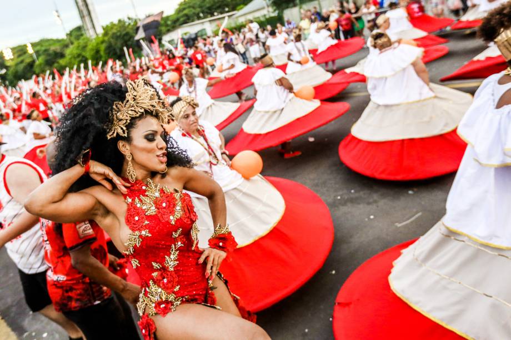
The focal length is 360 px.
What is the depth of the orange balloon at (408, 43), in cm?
620.7
